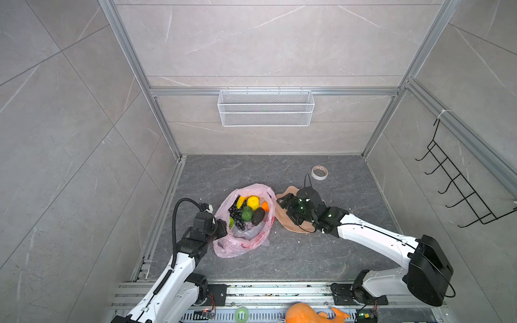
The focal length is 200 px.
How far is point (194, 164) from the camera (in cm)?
118.7
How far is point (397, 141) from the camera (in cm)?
98.9
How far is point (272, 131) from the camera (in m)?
1.13
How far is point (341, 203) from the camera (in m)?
1.01
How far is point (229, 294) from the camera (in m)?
0.77
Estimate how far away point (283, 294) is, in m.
0.77
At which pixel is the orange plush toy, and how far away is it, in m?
(297, 312), 0.651 m
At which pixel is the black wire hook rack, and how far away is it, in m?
(461, 184), 0.683 m
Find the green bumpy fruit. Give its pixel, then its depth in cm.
(247, 213), 91.3 cm
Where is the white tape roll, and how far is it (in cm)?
(315, 176), 110.9 cm
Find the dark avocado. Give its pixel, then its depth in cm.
(258, 214), 92.2 cm
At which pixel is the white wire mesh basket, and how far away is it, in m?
(292, 111), 0.893 m
